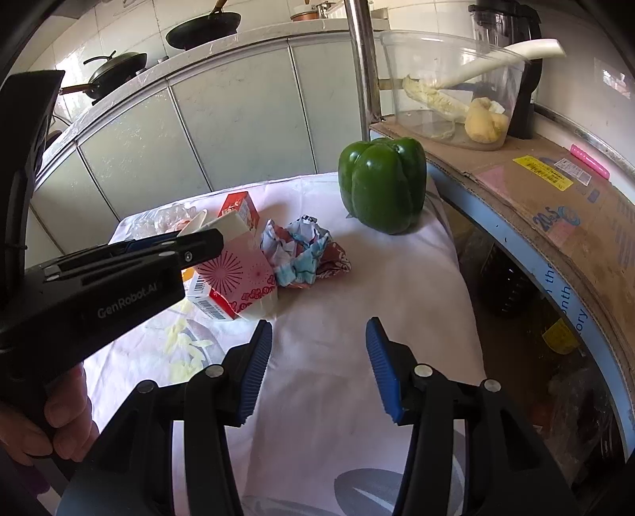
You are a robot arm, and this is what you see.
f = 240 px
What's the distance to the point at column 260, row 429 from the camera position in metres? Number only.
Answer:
0.132
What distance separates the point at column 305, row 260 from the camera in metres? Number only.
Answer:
0.176
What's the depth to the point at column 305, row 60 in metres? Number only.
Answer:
0.592
